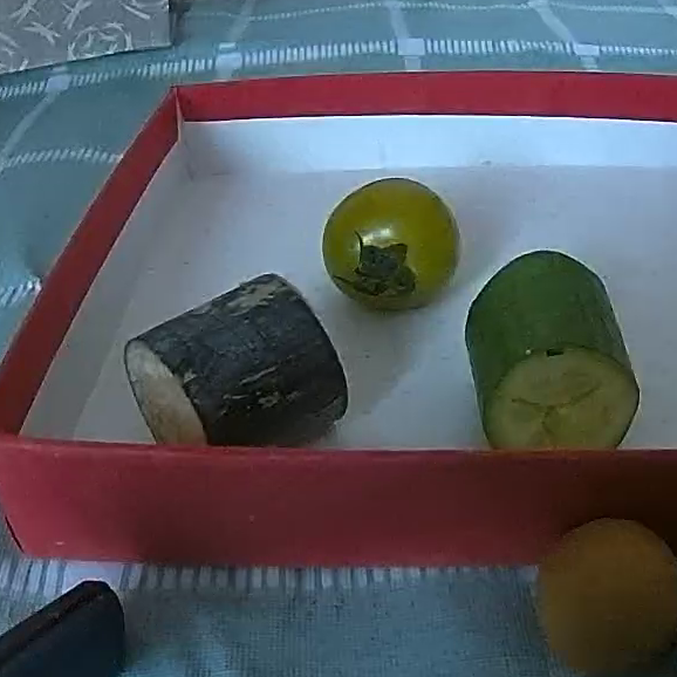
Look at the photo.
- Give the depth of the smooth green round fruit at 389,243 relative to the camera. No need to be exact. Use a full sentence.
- The smooth green round fruit at 389,243 has a depth from the camera of 8 inches.
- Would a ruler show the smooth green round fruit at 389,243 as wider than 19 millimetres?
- yes
